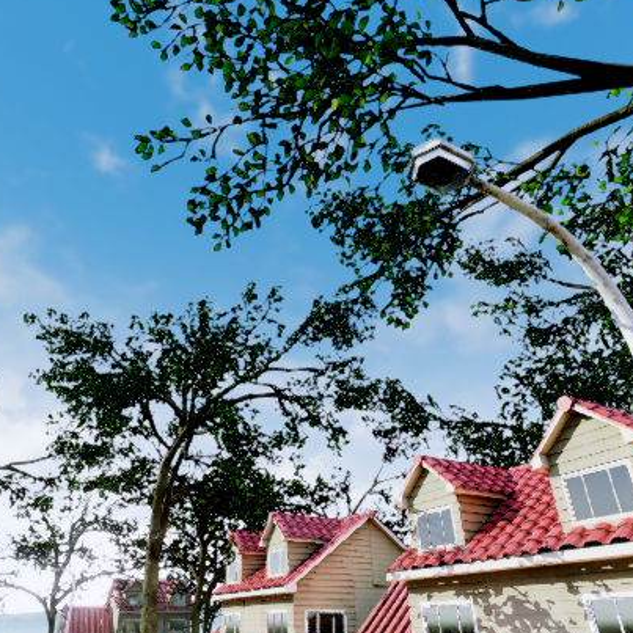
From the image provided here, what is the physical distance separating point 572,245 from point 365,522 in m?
20.9

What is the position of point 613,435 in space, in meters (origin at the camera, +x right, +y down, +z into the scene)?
(6.23, 2.59, 10.99)

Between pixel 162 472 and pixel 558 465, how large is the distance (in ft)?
97.4

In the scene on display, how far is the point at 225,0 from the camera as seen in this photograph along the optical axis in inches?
192

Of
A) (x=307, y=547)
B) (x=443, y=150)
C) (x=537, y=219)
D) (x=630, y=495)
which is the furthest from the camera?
(x=307, y=547)

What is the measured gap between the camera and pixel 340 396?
48.5 meters

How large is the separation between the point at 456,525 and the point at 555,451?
11.8 feet

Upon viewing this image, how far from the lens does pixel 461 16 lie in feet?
18.4

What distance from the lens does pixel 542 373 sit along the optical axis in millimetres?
28172

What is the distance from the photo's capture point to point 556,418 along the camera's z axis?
11.9 m

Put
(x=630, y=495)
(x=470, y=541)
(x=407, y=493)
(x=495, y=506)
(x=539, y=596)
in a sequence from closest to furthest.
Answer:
(x=630, y=495)
(x=539, y=596)
(x=470, y=541)
(x=495, y=506)
(x=407, y=493)

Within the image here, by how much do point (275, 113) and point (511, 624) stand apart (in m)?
12.1

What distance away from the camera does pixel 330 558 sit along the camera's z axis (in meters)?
21.4

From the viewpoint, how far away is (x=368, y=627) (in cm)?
1845

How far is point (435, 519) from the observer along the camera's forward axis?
1454cm

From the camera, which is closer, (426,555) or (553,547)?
(553,547)

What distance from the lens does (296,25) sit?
5.06 metres

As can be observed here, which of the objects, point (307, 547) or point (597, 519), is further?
point (307, 547)

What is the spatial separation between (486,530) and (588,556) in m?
3.61

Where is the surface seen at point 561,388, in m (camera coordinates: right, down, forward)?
(13.22, 4.10, 28.31)

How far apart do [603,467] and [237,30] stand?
10.8 m

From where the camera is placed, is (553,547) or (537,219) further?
(553,547)

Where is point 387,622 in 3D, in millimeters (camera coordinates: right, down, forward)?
(2530, 11268, 17818)
